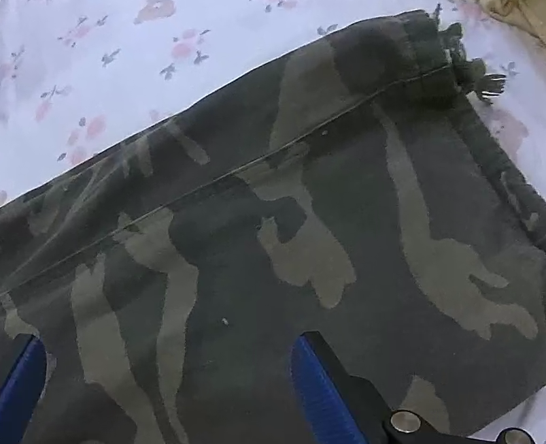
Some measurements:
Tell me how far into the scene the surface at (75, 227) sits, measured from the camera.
~251 mm

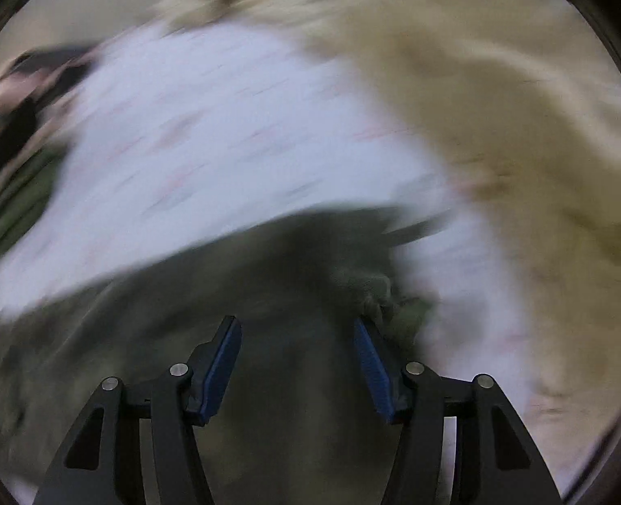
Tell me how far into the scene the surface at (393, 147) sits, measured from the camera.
~204 mm

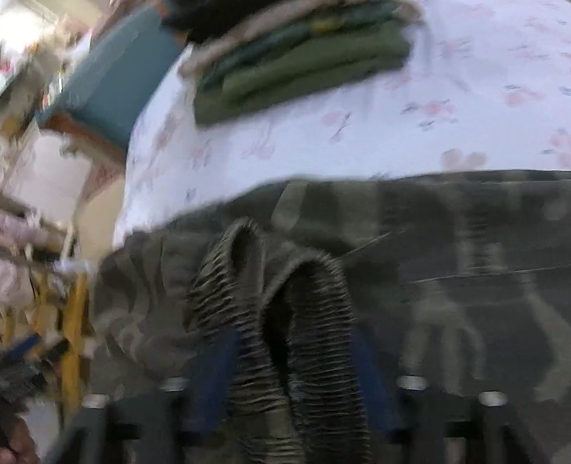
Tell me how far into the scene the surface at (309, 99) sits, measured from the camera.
~296 mm

